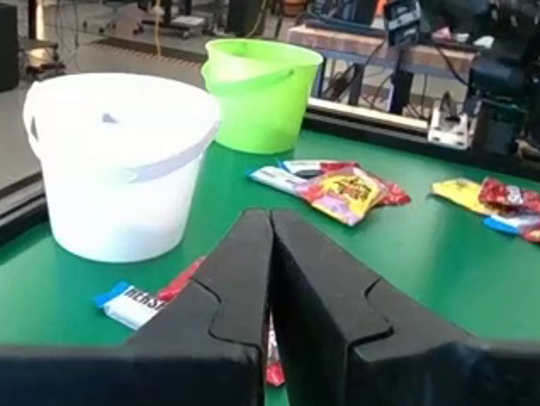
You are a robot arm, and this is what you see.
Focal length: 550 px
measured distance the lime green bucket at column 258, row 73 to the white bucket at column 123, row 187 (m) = 0.291
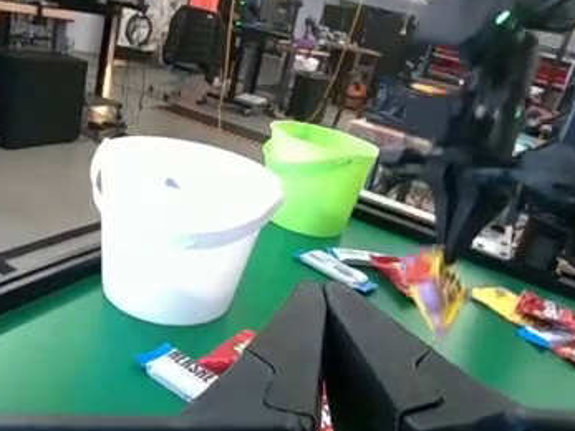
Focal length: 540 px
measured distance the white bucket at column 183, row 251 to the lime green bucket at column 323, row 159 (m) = 0.290
